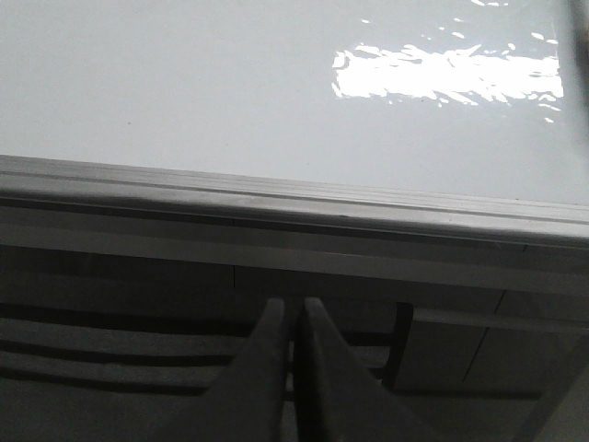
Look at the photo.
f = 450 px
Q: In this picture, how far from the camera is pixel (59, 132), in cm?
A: about 24 centimeters
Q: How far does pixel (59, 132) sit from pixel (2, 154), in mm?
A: about 31 millimeters
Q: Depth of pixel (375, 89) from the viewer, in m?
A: about 0.24 meters
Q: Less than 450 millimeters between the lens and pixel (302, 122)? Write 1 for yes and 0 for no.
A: 1
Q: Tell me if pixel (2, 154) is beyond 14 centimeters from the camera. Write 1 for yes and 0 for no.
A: 1
